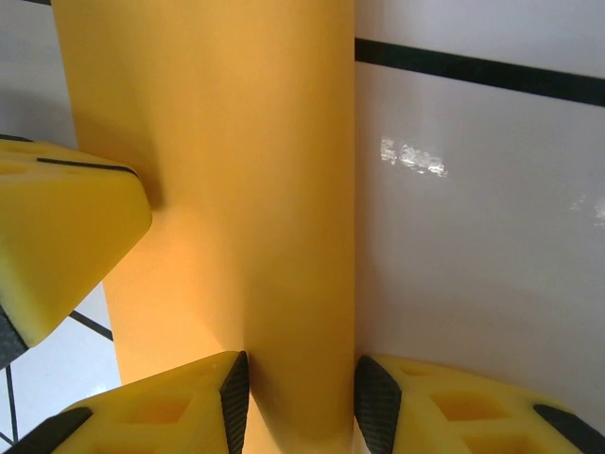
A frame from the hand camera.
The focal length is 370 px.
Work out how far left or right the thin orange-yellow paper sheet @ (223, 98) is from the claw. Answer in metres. Just about 0.019 metres to the left.
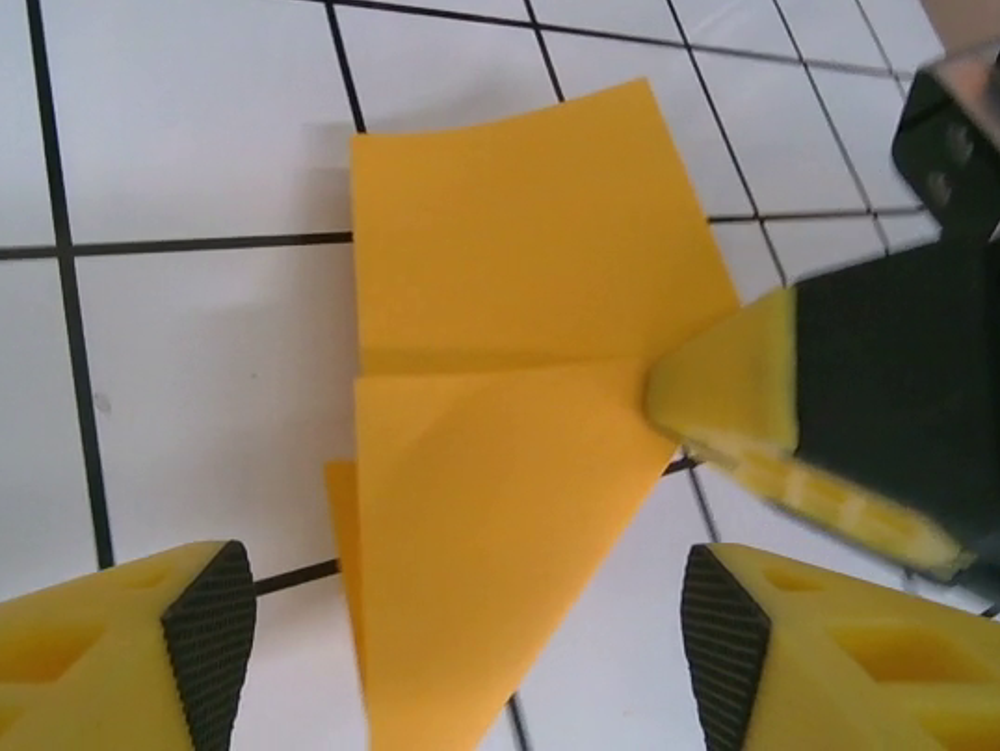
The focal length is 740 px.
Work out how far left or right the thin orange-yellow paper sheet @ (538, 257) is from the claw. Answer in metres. Just about 0.020 metres to the right.
